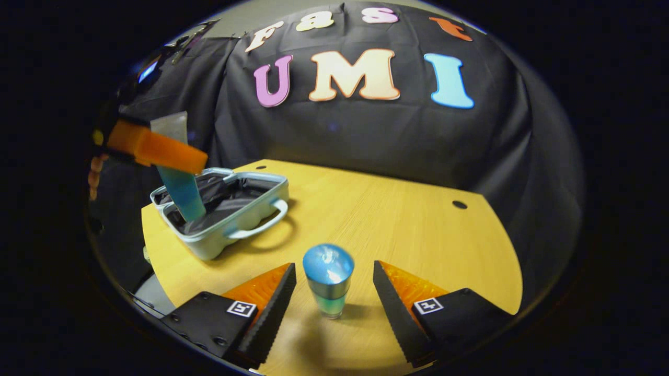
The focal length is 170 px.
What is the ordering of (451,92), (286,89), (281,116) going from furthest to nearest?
(281,116) > (286,89) > (451,92)

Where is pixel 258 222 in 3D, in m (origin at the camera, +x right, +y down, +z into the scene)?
(-0.182, 0.080, 0.368)

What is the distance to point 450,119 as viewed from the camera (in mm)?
479

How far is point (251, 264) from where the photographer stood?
26.6cm

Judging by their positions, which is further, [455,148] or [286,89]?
[286,89]

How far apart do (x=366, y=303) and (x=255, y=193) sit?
1.502ft

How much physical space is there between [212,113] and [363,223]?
3.894ft

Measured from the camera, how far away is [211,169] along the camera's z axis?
566mm

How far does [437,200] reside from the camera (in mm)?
495

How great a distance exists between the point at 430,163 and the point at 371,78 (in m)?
0.469

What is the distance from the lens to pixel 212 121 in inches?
31.64

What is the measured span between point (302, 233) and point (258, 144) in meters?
0.781

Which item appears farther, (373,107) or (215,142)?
(215,142)

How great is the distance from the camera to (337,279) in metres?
0.104

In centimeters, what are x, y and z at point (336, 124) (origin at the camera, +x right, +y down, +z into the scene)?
(1.1, -33.4, 67.1)

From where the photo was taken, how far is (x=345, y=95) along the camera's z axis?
596mm

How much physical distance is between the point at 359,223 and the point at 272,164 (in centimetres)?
63.9

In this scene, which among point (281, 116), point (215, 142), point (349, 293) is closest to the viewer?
point (349, 293)

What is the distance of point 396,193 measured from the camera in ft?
1.769

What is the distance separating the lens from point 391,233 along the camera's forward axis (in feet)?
1.168

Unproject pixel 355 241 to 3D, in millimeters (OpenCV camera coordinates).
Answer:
(45, 115, 338)

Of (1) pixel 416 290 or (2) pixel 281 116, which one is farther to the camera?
(2) pixel 281 116

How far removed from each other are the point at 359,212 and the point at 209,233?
35.8cm
